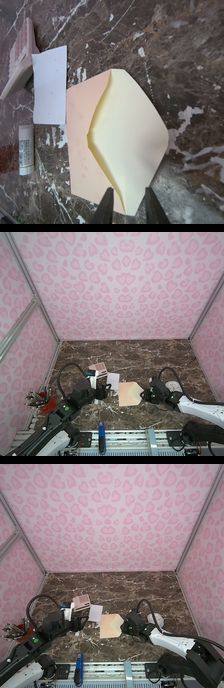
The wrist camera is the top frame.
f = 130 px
alignment offset from the tool axis to the white letter at 49,85 (centimetres; count right and up as positive) = -14.2, 2.6
the peach envelope at 80,147 camera depth (centimetres) = 19.0
claw tip to the white glue stick at 26,149 distance (centimetres) = 27.1
the peach envelope at 80,147 offset left or right of the fingertips (centimetres; count right as positive) = -7.1
